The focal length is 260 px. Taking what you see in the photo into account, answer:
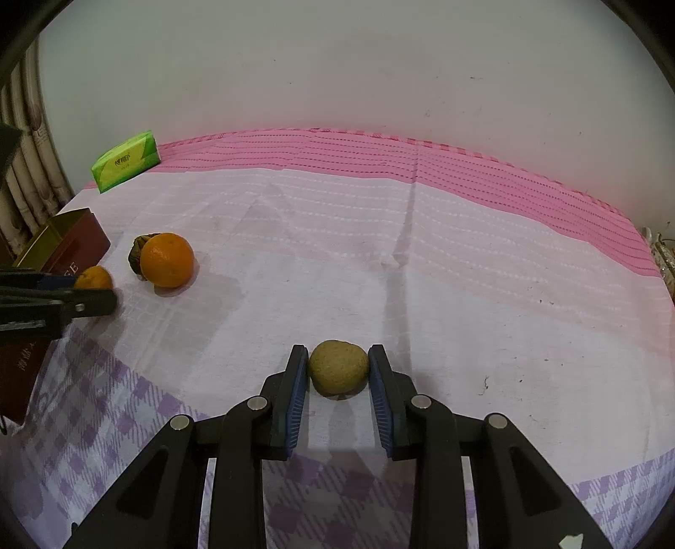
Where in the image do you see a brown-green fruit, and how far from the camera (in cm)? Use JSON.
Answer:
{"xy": [337, 368], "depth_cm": 10.3}

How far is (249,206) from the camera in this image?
0.222 meters

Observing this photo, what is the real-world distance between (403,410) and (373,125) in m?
0.385

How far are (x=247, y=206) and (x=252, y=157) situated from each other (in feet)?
0.429

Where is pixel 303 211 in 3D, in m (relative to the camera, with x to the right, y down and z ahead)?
(-0.028, -0.052, 0.211)

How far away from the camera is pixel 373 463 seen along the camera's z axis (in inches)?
3.54

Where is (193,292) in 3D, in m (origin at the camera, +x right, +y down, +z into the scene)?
(-0.096, 0.011, 0.155)

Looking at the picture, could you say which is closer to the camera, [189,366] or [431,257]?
[189,366]

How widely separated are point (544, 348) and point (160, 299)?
25.8cm

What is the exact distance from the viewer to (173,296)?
15.3 cm

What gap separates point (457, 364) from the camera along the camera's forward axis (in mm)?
119

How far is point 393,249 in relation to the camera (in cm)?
17.6

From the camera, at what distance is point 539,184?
27.6 centimetres

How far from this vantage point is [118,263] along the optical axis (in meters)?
0.179

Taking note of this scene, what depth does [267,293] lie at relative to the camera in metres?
0.155

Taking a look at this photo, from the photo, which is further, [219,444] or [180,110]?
[180,110]

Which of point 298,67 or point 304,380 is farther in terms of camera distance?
point 298,67

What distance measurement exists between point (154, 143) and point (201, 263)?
0.347 metres
